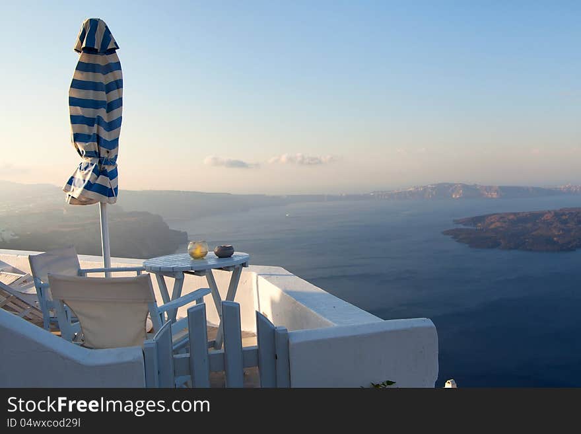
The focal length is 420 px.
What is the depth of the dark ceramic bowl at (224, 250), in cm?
291.8
